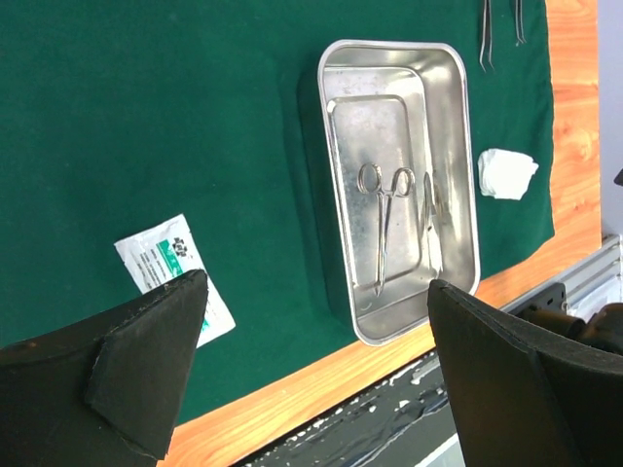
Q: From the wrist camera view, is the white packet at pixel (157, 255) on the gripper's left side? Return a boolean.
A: true
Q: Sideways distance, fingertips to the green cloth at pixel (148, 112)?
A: left: 112 millimeters
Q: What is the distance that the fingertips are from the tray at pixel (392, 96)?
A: about 261 millimeters
